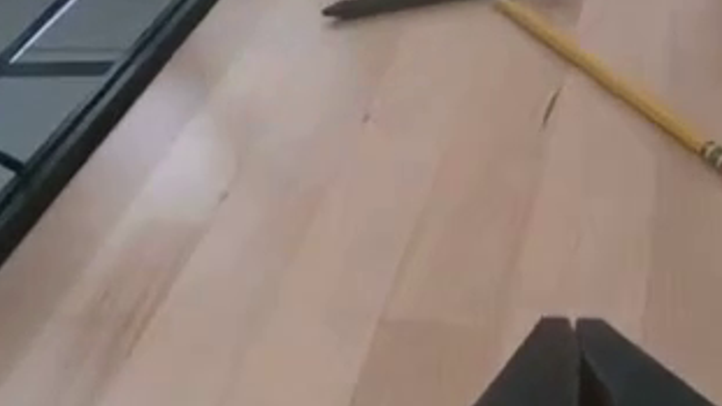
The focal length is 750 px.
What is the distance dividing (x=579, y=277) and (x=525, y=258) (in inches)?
0.89

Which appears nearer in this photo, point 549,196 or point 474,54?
point 549,196

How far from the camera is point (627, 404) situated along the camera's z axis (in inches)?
2.95

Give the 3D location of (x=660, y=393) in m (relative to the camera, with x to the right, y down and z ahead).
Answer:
(0.032, 0.021, 0.077)

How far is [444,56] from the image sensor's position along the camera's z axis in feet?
1.278

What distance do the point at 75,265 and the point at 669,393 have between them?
12.30 inches

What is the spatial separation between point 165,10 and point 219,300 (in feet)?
0.836

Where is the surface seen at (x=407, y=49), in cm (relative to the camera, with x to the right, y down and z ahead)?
(2.6, -8.0, 40.4)

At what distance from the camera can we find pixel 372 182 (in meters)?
0.335

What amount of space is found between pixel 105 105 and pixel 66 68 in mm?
1920

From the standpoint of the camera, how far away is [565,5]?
395 millimetres

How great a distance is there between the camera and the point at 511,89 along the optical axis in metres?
0.355

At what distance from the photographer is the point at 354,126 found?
0.368 meters

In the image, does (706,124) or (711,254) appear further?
(706,124)

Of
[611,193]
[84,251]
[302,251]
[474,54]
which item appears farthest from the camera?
[474,54]

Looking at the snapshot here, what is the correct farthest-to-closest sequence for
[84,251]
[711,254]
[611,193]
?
[84,251] → [611,193] → [711,254]

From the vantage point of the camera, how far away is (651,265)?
260 mm

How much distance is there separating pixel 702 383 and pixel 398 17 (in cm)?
27.5

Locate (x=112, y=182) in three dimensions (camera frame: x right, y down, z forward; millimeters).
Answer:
(-115, -9, 387)

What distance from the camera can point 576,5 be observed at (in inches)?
15.44

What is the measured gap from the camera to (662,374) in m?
0.083

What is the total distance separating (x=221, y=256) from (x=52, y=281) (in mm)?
75

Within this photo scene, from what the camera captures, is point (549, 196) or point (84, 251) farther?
point (84, 251)
